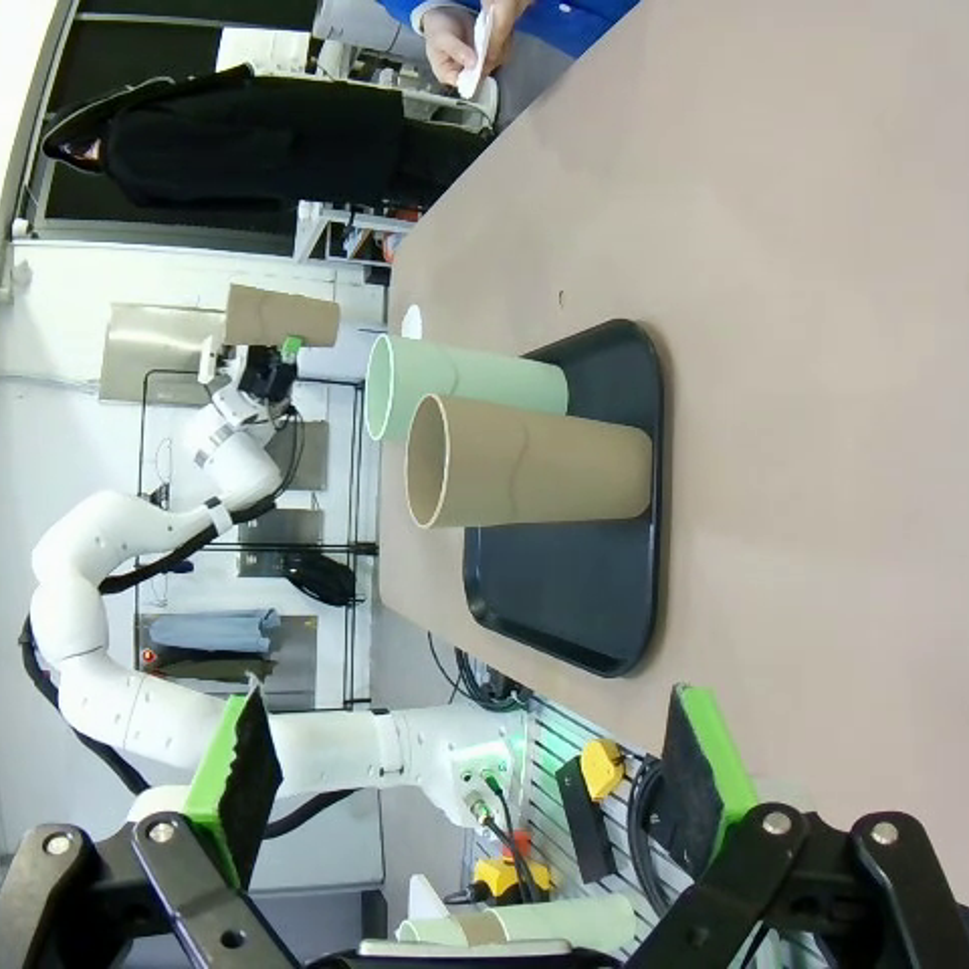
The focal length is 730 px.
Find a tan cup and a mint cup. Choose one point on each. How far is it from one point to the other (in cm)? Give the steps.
Tan cup: at (483, 463), depth ≈ 43.1 cm
Mint cup: at (406, 372), depth ≈ 54.4 cm
Gap in the image plane ≈ 9.2 cm
Depth gap = 54.4 - 43.1 = 11.3 cm
Straight-line distance = √(gap in the image plane² + depth gap²) = √(9.2² + 11.3²) = 14.6 cm
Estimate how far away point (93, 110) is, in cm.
199.5
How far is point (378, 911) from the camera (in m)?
4.52
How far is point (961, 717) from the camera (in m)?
0.26
